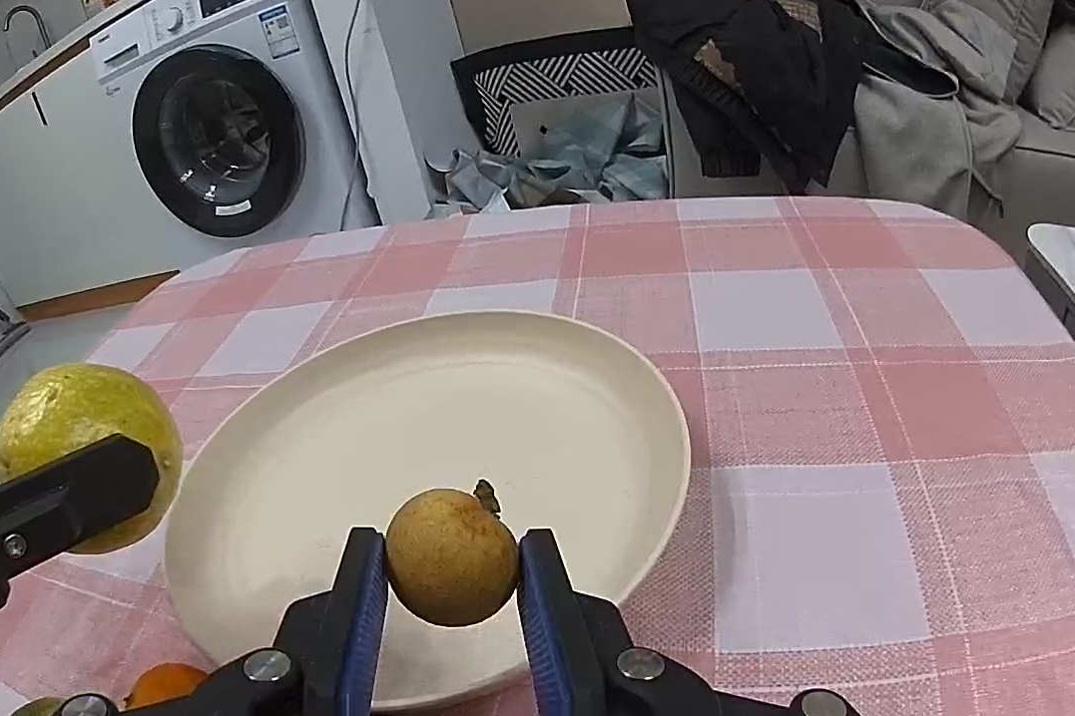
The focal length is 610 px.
**Question:** How wide do my fingers need to spread to hold the yellow pear-like fruit at pixel <450, 551>? Reply in plain English.
**Answer:** The width across the yellow pear-like fruit at pixel <450, 551> works out to 24 millimeters.

**Question:** Which is the more distant of the washing machine and the cream plate? Reply in plain English.
**Answer:** Between the cream plate and the washing machine, the one that lies farther from the camera is the washing machine.

**Question:** Give me the range from the camera to the yellow pear-like fruit at pixel <450, 551>. Reply in plain English.
**Answer:** In camera coordinates, the yellow pear-like fruit at pixel <450, 551> has a depth of 108 millimeters.

**Question:** Find the depth of the dark jacket at pixel <739, 3>. Reply in plain English.
**Answer:** The camera sees the dark jacket at pixel <739, 3> at a depth of 622 millimeters.

